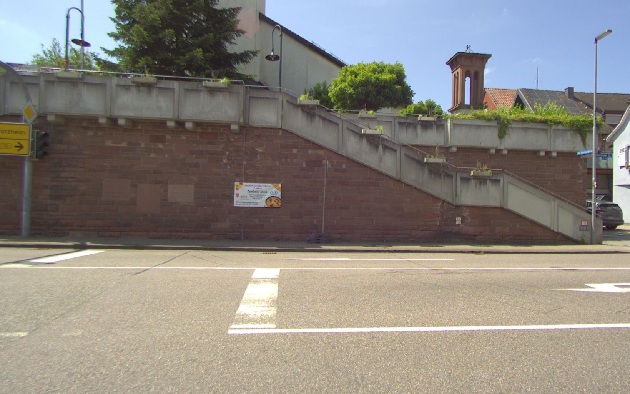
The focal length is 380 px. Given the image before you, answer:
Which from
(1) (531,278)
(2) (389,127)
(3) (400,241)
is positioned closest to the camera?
(1) (531,278)

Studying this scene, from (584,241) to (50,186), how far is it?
20.1 metres

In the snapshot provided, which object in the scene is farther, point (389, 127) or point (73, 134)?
point (389, 127)

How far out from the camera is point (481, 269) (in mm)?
8144

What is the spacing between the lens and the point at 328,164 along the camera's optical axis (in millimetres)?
14422

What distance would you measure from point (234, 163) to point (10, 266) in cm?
746

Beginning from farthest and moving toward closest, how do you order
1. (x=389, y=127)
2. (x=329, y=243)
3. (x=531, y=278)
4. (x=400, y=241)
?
(x=389, y=127) → (x=400, y=241) → (x=329, y=243) → (x=531, y=278)

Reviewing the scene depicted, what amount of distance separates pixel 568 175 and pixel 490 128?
4.82m

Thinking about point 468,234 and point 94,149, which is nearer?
point 94,149

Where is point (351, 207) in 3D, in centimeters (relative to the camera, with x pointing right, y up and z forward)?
(142, -39, 1445)

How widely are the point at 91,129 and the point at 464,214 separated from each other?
1417 centimetres

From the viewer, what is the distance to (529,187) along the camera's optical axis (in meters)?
14.9

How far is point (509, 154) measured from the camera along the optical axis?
17.8 m

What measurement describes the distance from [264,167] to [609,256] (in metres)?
11.6

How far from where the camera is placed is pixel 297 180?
14.3m

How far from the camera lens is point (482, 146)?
17.5m

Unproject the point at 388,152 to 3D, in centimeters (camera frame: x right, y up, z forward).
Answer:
(286, 163, 1445)

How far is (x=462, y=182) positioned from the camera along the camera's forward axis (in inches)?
576

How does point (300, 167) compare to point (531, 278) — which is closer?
point (531, 278)

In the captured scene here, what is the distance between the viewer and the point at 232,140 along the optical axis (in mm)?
14124

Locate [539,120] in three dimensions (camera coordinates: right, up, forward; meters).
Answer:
(10.73, 3.52, 17.58)

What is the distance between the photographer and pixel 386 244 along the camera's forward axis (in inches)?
508

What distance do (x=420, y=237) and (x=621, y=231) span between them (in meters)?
12.3
